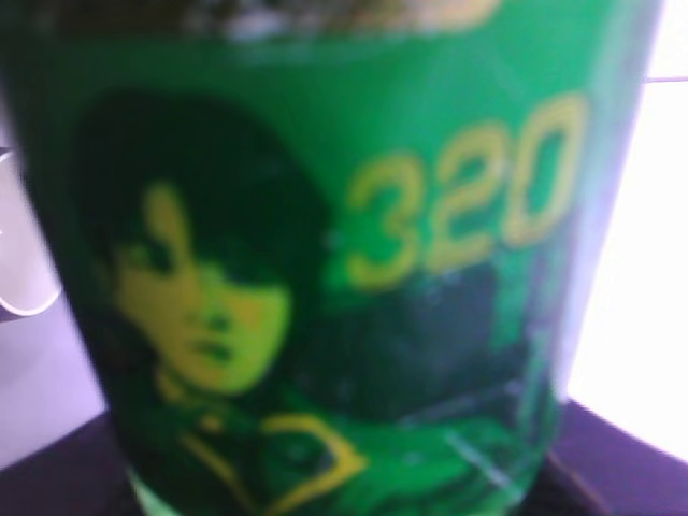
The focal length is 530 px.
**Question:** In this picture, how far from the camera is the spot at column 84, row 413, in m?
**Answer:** From the lens, the spot at column 84, row 413 is about 0.395 m away.

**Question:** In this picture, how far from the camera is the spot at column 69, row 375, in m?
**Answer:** From the lens, the spot at column 69, row 375 is about 0.382 m away.

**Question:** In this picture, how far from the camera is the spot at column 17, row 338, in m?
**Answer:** From the lens, the spot at column 17, row 338 is about 0.331 m away.

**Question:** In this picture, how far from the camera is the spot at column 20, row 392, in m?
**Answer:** From the lens, the spot at column 20, row 392 is about 0.327 m away.

